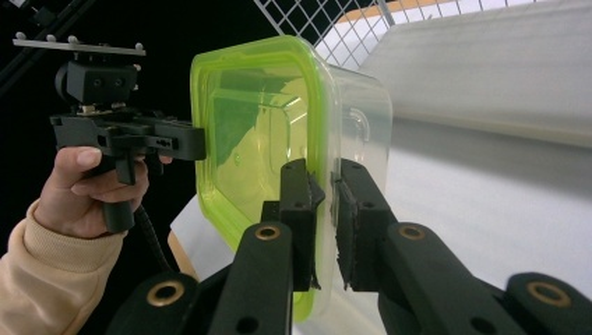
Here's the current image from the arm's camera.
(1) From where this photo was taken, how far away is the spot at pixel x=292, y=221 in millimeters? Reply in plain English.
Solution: It's 75 mm away.
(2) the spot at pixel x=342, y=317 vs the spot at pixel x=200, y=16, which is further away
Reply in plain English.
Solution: I think the spot at pixel x=200, y=16.
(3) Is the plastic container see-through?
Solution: Yes, it is see-through.
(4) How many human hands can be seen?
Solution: One human hand can be seen.
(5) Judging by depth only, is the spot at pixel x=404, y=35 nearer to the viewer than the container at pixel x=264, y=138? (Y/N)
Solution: N
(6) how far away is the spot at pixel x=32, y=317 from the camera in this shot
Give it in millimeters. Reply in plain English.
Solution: That's 314 mm.
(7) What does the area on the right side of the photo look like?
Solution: It has plain white or pale grey surfaces, with a white wire grid near the top.
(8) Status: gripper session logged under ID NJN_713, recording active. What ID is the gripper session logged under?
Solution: The gripper session is logged under ID NJN_713.
